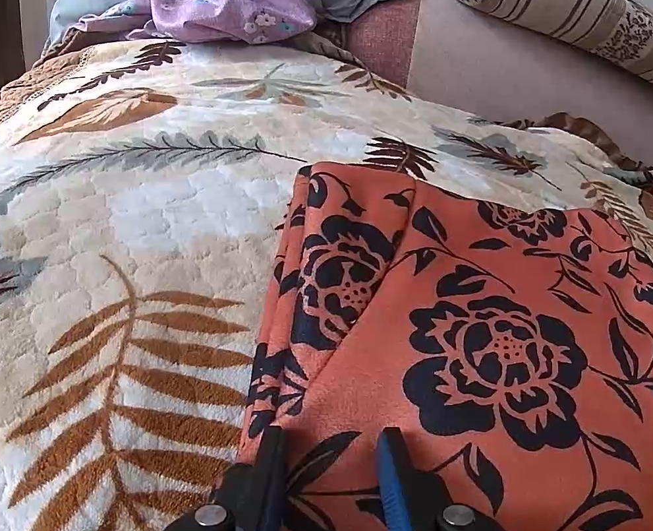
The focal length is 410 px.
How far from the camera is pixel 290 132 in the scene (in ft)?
1.125

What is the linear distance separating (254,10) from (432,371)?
0.510 metres

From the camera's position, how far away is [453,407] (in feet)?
0.382

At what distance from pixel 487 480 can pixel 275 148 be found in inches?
11.31

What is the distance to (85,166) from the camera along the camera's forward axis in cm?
26.9

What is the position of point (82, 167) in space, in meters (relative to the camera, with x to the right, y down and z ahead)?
(-0.188, -0.084, 0.268)

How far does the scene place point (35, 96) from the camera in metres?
0.388

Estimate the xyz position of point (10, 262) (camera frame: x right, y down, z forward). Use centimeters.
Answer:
(-18.0, -1.1, 18.1)

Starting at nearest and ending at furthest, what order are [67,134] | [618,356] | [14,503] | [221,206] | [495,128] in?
[14,503] < [618,356] < [221,206] < [67,134] < [495,128]

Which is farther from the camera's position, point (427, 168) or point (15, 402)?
point (427, 168)

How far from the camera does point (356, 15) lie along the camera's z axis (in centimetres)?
54.0

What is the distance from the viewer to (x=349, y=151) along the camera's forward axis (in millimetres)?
341

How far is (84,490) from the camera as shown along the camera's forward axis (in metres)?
0.101

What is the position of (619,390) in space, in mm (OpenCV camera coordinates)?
(120, 45, 128)

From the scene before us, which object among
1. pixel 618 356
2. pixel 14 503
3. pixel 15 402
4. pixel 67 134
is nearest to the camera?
pixel 14 503

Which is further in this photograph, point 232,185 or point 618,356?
point 232,185

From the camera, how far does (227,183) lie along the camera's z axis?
0.269m

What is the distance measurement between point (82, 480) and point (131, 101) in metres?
0.378

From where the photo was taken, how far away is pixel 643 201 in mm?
468

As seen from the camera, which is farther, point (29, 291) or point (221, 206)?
point (221, 206)

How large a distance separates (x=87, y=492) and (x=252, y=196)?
7.97 inches

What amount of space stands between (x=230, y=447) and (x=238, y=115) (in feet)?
1.001

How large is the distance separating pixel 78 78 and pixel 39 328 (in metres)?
0.453
